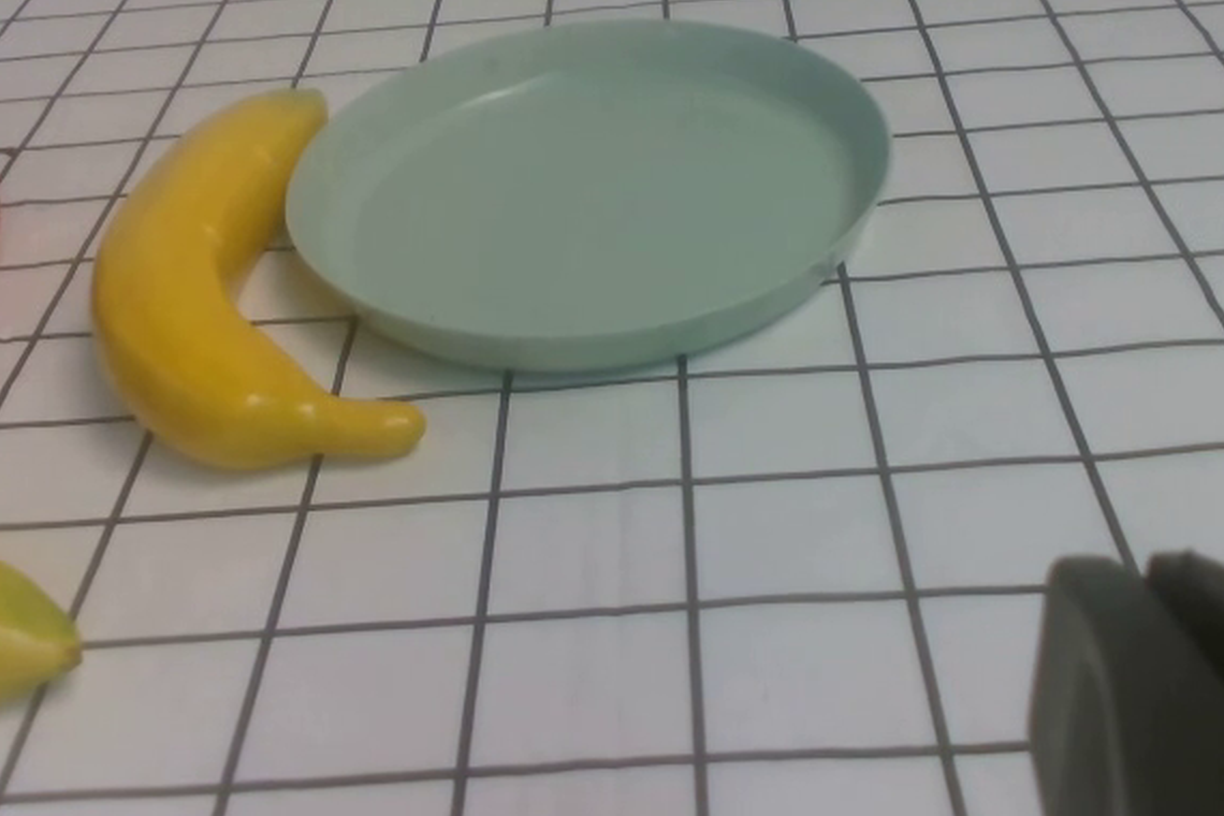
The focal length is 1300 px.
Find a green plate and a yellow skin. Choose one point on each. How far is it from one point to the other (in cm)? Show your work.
Green plate: at (580, 196), depth ≈ 43.0 cm
Yellow skin: at (205, 379), depth ≈ 33.3 cm
Difference in the image plane ≈ 11.0 cm
Depth difference = 43.0 − 33.3 = 9.7 cm
Distance = √(difference in the image plane² + depth difference²) = √(11.0² + 9.7²) = 14.7 cm
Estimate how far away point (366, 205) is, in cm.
43.3
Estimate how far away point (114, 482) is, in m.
0.35
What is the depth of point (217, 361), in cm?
33.6
